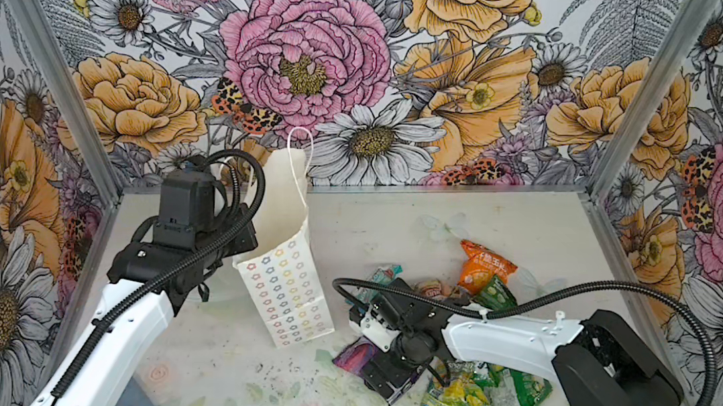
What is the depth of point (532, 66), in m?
1.033
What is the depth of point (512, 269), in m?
1.068
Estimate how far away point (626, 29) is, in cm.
97.2
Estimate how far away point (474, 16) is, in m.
0.951
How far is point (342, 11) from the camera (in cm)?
94.4
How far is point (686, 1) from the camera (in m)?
0.922
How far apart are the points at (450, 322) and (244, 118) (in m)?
0.685
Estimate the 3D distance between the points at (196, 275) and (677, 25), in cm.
97.7
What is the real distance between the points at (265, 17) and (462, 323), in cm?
66.9
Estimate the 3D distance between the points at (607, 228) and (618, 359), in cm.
78.2
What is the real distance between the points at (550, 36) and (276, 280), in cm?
70.6
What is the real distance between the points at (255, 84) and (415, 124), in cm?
35.8
